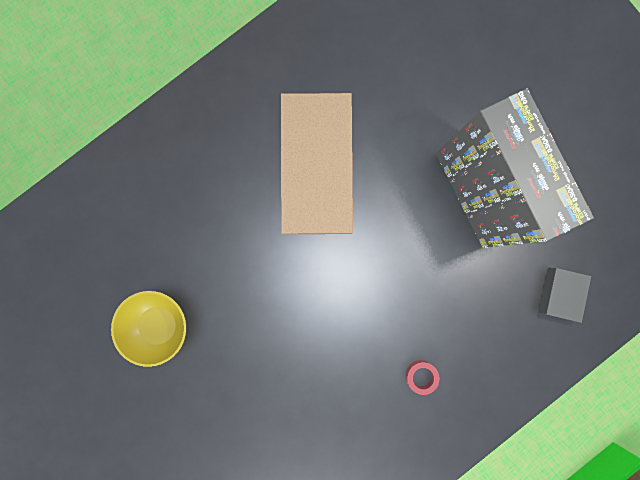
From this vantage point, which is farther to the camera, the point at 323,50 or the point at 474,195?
the point at 323,50

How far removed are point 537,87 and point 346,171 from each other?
1.102 ft

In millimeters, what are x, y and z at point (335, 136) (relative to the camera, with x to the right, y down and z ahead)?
(23, -156, 720)

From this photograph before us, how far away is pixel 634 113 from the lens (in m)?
0.752

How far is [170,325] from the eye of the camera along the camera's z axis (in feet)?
2.403

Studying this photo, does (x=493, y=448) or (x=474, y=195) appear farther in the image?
(x=493, y=448)

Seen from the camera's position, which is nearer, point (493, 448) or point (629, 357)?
point (493, 448)

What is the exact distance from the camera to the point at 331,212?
0.714m

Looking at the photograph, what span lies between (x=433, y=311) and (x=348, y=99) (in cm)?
34.9

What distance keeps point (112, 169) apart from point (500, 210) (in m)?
0.578

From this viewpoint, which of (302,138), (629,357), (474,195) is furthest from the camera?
(629,357)

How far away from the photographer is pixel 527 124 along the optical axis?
53.8cm

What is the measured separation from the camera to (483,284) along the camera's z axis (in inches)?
29.09

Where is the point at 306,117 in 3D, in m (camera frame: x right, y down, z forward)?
(-0.020, -0.185, 0.722)

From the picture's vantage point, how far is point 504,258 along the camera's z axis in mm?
741

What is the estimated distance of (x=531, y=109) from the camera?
539 millimetres

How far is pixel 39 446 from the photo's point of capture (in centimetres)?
72.8

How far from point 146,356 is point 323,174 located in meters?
0.380

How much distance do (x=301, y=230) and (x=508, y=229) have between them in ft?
0.944

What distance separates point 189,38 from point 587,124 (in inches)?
52.08

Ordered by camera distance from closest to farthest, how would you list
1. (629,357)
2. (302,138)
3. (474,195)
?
(474,195) → (302,138) → (629,357)

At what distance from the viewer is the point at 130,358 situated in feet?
2.289

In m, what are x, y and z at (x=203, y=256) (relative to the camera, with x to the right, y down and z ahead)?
(-0.181, 0.026, 0.742)
